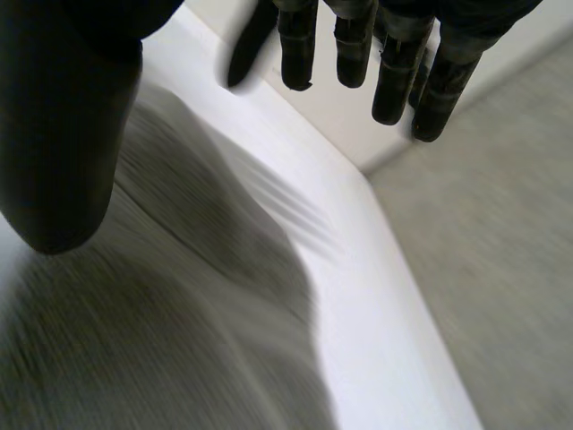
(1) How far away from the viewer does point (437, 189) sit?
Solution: roughly 76.5 cm
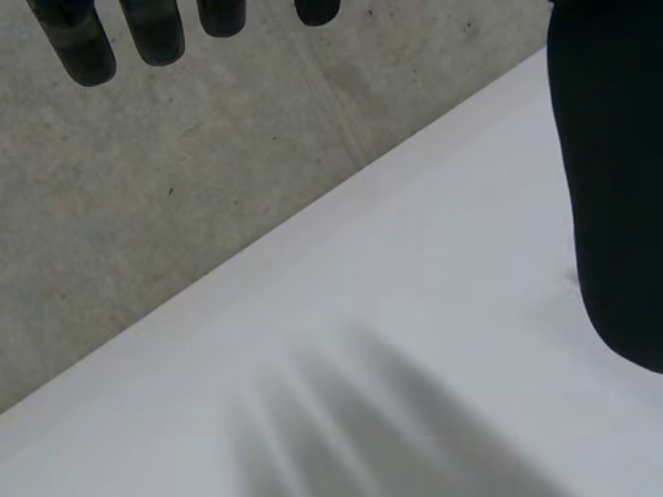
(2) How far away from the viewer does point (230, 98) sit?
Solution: roughly 51.1 cm
